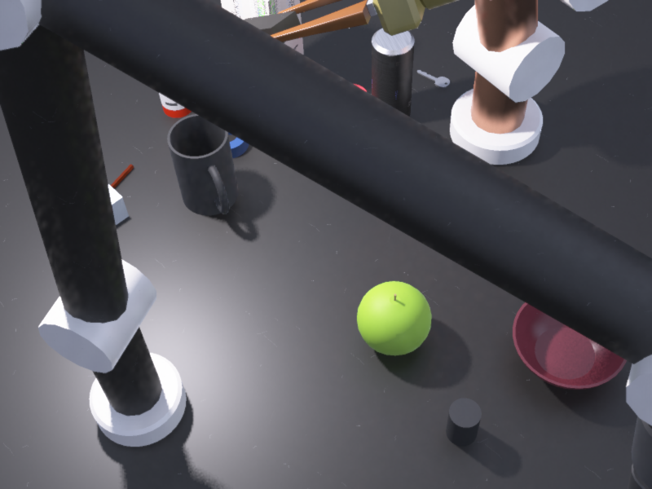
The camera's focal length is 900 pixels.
Estimate depth: the cylinder seen at <463, 421>.
Around 90.2 cm.
Estimate depth: the mug seen at <205, 169>.
Around 106.0 cm.
Estimate depth: the can seen at <393, 68>.
Around 111.8 cm.
Estimate depth: the key seen at <438, 81>.
Around 125.0 cm.
